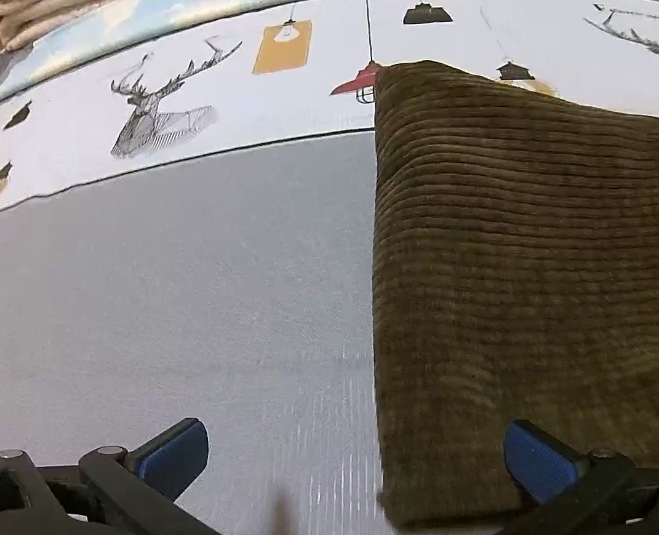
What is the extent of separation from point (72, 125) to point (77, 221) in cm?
20.5

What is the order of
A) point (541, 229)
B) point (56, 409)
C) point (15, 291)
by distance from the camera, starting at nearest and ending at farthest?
point (541, 229)
point (56, 409)
point (15, 291)

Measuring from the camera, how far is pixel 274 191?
1.130 feet

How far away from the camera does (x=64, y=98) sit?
562mm

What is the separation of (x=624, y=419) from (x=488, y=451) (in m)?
0.074

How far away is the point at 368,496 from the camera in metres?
0.209

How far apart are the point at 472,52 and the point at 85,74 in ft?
1.843

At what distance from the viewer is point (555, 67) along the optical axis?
1.256 feet

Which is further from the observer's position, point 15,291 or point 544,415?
point 15,291

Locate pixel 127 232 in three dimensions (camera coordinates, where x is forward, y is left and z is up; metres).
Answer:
(0.358, 0.170, 0.033)

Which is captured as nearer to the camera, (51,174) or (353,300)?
(353,300)

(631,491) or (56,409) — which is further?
(56,409)

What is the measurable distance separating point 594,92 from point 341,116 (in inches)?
9.43

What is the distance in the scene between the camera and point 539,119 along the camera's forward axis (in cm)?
23.7

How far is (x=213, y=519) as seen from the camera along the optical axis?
0.217 m

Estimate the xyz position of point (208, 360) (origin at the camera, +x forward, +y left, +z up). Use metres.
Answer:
(0.275, 0.077, -0.057)

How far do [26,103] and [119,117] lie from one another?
0.318 m

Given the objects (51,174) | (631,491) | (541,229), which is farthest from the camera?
(51,174)

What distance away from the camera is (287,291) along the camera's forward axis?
0.957 ft

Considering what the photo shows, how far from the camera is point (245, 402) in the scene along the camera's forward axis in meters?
0.254

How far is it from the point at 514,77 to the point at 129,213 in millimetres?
371

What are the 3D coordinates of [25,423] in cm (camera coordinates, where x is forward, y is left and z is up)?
(27.1, 23.1, -10.9)

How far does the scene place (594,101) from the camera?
1.134ft
